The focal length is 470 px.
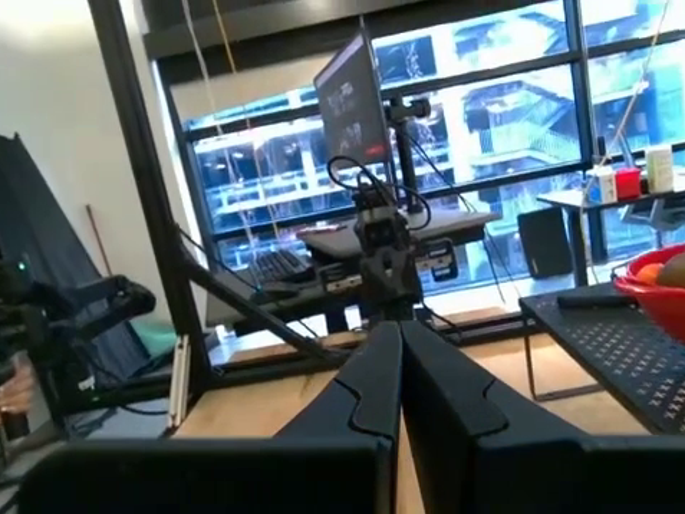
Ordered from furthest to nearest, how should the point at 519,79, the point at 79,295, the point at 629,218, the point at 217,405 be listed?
the point at 519,79 → the point at 629,218 → the point at 79,295 → the point at 217,405

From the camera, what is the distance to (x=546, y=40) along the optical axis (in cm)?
332.9

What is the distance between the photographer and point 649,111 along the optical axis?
3276 mm

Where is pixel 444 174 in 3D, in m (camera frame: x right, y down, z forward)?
(0.801, -0.645, 3.623)

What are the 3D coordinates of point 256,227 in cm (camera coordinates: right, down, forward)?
(-68.4, -23.5, 377.5)

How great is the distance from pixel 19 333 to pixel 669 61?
4.041m

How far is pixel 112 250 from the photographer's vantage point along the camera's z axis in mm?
3377

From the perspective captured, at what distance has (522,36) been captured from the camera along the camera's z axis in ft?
10.980

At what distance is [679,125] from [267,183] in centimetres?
307.5

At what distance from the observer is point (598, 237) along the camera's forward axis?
10.604ft

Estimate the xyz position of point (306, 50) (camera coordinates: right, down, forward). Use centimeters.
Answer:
(-26.3, -153.0, 347.6)

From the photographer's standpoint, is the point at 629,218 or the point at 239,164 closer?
the point at 629,218

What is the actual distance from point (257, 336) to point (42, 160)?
3017 millimetres

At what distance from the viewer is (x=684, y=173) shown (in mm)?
2292

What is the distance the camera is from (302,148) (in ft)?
11.874

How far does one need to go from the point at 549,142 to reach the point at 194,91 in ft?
8.970

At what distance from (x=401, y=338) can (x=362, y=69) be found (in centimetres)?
126.3

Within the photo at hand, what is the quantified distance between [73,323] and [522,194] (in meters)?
3.353

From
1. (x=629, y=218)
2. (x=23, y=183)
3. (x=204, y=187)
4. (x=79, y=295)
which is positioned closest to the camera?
(x=79, y=295)

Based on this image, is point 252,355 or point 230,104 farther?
point 230,104

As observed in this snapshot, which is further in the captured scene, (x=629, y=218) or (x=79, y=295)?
(x=629, y=218)

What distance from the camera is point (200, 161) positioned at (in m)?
3.730

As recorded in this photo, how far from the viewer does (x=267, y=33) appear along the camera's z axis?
3.420m
